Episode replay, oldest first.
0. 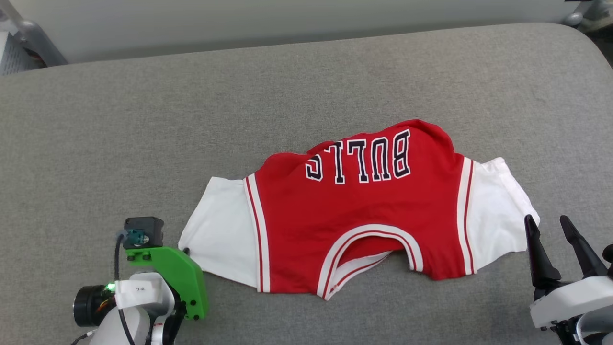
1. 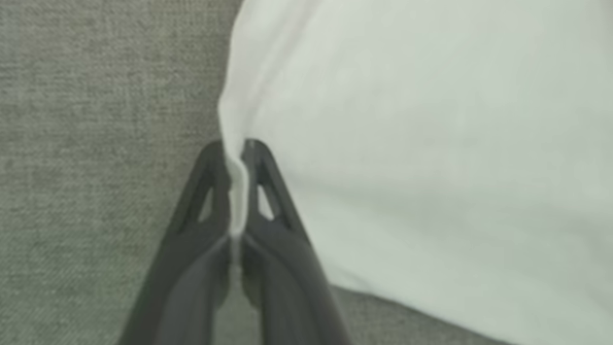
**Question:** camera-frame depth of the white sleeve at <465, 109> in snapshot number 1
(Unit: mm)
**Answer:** 120 mm

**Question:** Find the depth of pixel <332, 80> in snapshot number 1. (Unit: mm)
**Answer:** 113 mm

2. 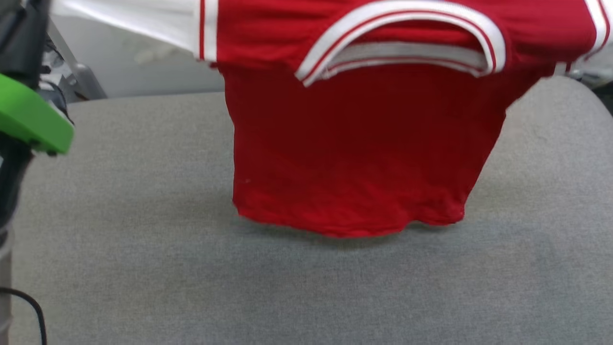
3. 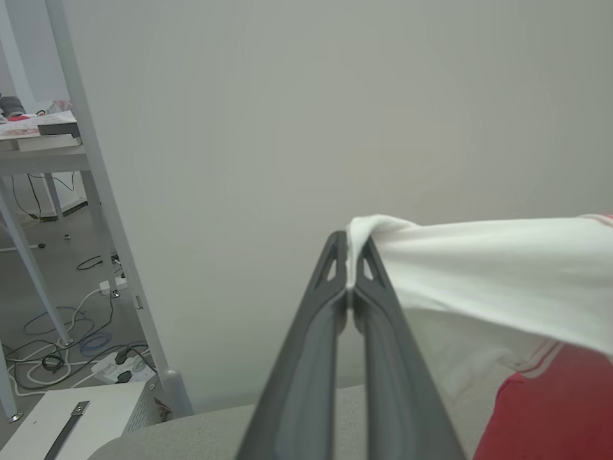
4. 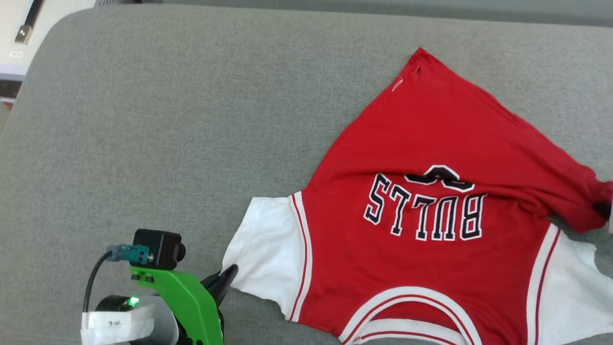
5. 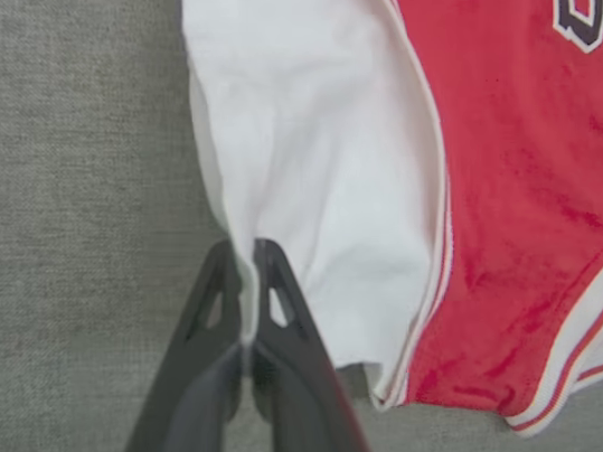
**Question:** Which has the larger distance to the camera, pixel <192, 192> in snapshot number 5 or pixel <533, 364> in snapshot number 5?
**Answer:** pixel <533, 364> in snapshot number 5

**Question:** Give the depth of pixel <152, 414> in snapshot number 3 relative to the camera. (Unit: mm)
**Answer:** 832 mm

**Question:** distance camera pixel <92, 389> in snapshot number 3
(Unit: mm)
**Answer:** 847 mm

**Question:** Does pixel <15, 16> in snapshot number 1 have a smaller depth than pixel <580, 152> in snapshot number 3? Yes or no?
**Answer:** yes

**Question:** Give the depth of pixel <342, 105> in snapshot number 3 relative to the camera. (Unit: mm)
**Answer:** 531 mm

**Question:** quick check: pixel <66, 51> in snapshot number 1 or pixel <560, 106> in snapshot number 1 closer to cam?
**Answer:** pixel <66, 51> in snapshot number 1

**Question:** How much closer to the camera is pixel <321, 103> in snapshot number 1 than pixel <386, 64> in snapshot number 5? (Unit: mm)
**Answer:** 69 mm

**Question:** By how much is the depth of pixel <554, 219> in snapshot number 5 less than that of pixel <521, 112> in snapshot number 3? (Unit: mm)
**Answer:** 303 mm

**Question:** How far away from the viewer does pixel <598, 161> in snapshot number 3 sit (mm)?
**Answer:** 555 mm

